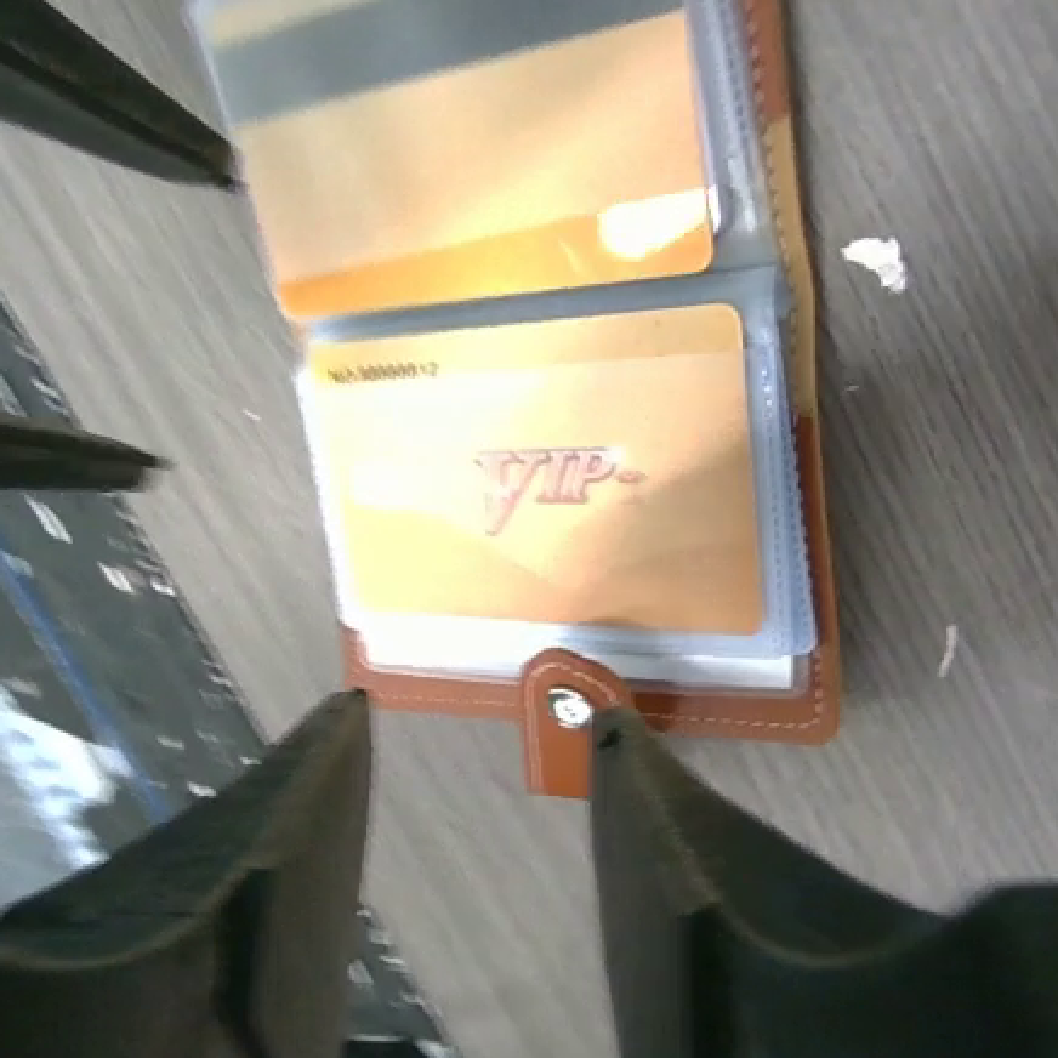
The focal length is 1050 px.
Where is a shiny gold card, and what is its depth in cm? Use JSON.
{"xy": [535, 447], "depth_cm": 18.2}
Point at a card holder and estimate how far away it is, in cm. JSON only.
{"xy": [520, 158], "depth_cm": 16.2}
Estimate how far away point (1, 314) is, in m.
0.263
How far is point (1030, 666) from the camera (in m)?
0.168
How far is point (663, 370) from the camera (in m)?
0.165
